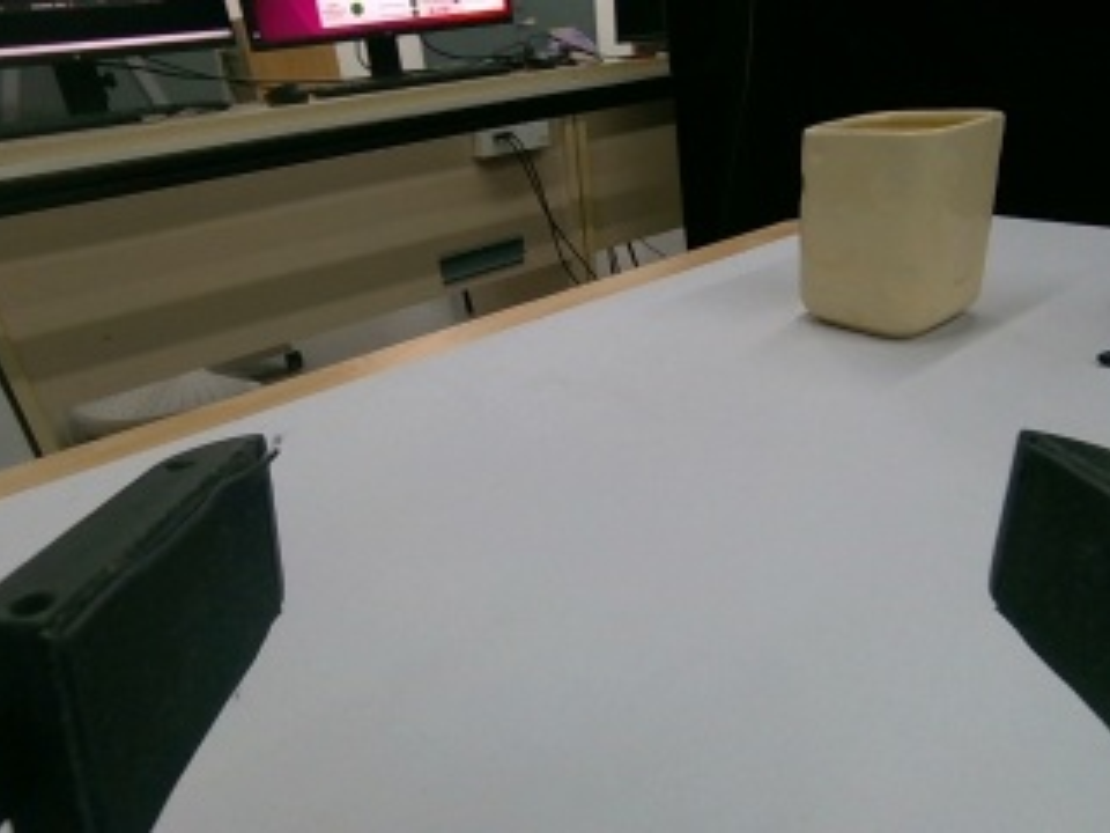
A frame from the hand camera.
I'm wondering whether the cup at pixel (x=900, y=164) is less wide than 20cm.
Yep.
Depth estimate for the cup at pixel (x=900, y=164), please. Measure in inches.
Depth: 14.6in.
